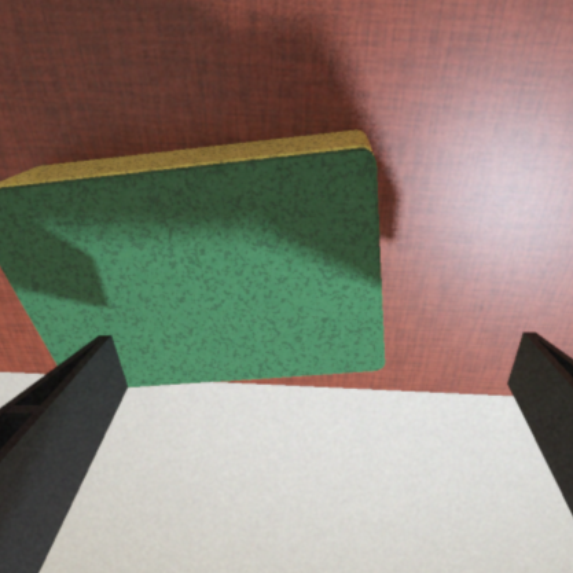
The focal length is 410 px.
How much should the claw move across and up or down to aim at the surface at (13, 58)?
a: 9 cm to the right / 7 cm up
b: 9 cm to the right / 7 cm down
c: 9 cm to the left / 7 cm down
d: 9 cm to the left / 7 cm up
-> d
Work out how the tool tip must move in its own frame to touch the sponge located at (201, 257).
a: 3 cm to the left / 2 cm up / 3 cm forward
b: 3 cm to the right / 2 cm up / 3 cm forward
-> a
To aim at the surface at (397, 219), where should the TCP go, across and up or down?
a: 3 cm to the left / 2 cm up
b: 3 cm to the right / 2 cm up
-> b
